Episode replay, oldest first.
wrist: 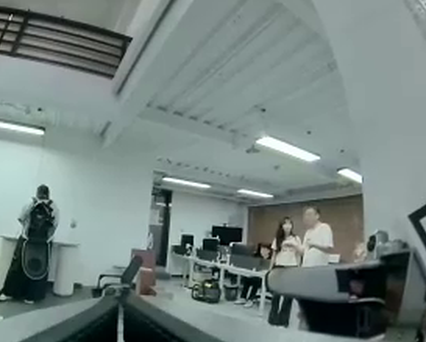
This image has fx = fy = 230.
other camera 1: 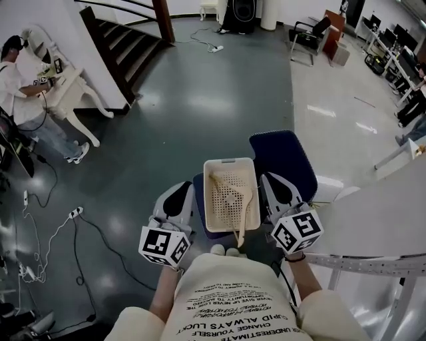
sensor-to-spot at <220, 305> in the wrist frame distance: 430 centimeters
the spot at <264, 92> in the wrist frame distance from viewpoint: 267 centimeters
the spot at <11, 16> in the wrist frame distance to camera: 192 centimeters
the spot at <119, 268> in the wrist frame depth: 331 centimeters
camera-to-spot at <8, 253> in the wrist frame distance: 197 centimeters
